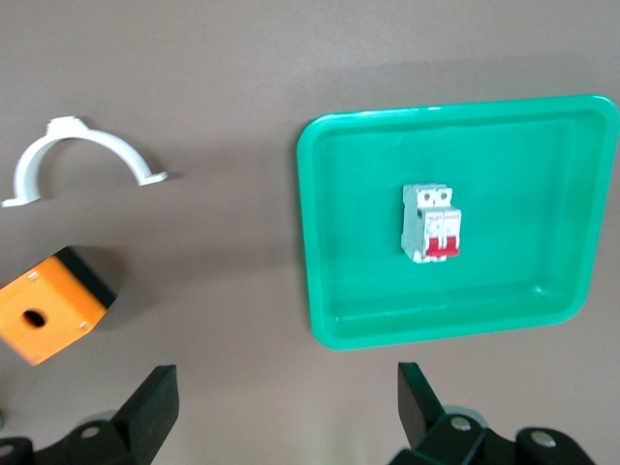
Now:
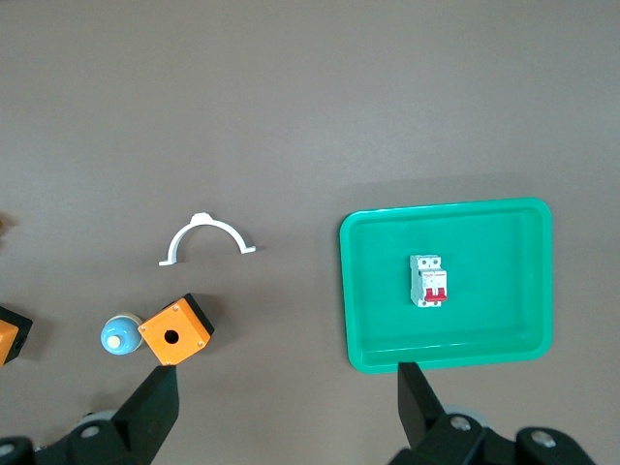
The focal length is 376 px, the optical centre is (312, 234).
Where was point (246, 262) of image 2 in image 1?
[152, 197]
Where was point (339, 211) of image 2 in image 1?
[297, 114]
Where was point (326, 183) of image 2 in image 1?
[275, 67]
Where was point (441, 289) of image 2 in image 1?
[451, 238]
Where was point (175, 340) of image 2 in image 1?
[41, 324]
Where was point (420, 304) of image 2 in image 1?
[417, 258]
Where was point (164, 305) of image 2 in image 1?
[30, 265]
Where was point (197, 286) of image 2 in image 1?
[76, 235]
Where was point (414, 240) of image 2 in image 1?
[411, 162]
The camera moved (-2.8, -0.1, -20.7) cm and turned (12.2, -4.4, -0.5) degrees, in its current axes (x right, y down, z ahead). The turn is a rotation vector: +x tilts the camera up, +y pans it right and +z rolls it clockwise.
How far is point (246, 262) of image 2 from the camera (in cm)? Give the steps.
Match in image 1: (152, 197)
Lens distortion: small
Without the rotation = (152, 197) rotated by (-12.2, 4.4, 0.5) degrees = (185, 276)
Parallax in x = 185 - 246 = -61 px
Pixels from centre = 185 - 312 = -127 px
Depth = (focal length * move right - pixels from centre * move ahead) / parallax = (376 * (-2.8) - (-127) * (-20.7)) / (-61) = (-1052.8 - 2628.9) / (-61) = -3681.7 / (-61) = 60.4 cm
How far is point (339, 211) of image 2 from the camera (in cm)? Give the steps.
Match in image 1: (297, 114)
Lens distortion: small
Without the rotation = (297, 114) rotated by (-12.2, 4.4, 0.5) degrees = (327, 198)
Parallax in y = 198 - 211 = -13 px
Pixels from centre = 198 - 234 = -36 px
Depth = (focal length * move down - pixels from centre * move ahead) / parallax = (376 * (-0.1) - (-36) * (-20.7)) / (-13) = (-37.6 - 745.2) / (-13) = -782.8 / (-13) = 60.2 cm
